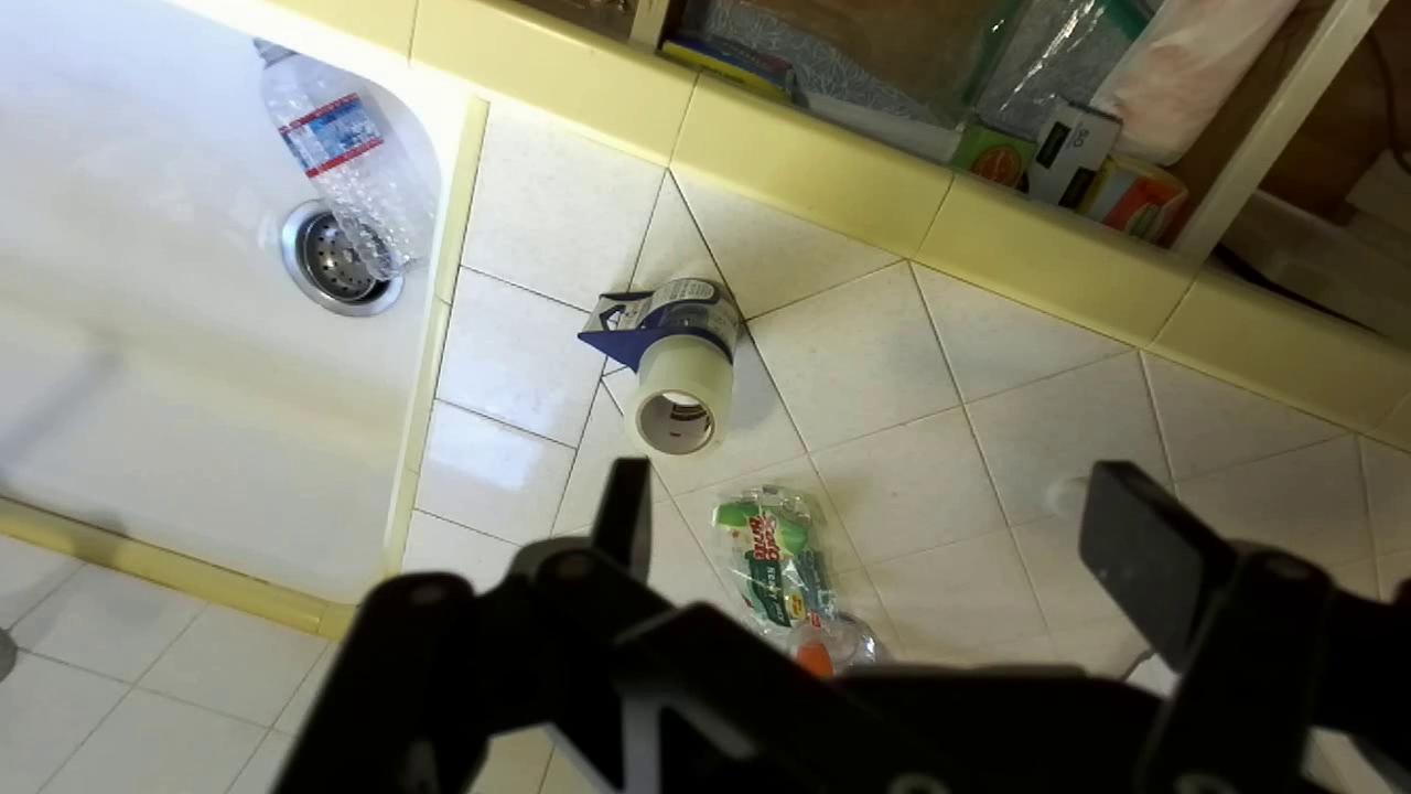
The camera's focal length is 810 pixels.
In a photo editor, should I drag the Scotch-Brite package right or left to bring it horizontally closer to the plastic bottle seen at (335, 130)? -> Left
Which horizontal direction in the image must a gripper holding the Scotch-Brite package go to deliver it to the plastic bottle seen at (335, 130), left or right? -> Left
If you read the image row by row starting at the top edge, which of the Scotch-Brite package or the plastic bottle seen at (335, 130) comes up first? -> The plastic bottle
